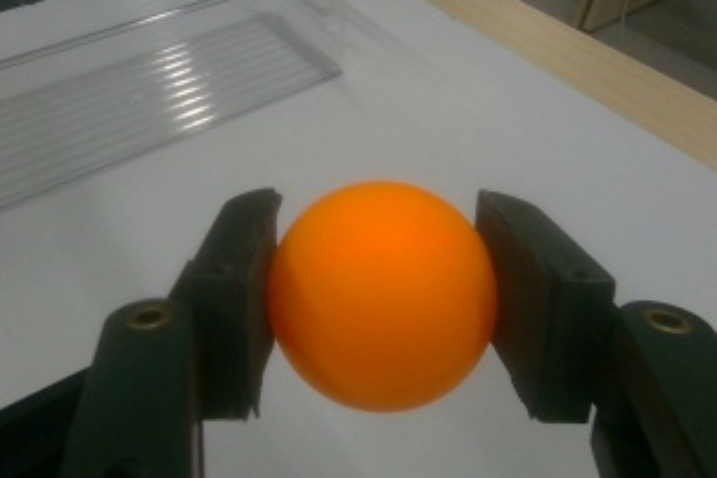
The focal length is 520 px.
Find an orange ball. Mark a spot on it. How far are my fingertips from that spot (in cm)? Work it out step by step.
Where the fingertips would meet: pixel (368, 223), depth: about 11.2 cm
Orange ball: pixel (382, 278), depth: about 7.0 cm
Ahead = object depth - fingertip depth = 7.0 - 11.2 = -4.2 cm
Right of the fingertips: about -0.1 cm
Down from the fingertips: about 0.5 cm
Straight-line distance = sqrt(ahead^2 + right^2 + down^2) = sqrt((-4.2)^2 + (-0.1)^2 + 0.5^2) = 4.2 cm
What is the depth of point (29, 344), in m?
0.204
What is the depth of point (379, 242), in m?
0.072
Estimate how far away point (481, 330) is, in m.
0.079
